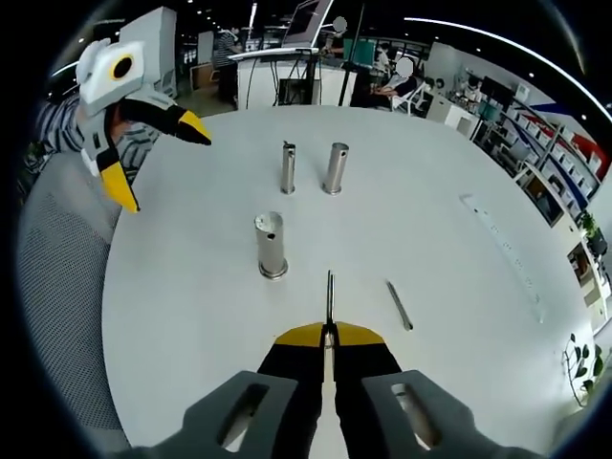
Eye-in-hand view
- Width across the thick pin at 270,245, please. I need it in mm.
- Roughly 20 millimetres
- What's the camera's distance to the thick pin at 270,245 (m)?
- Roughly 0.143 metres
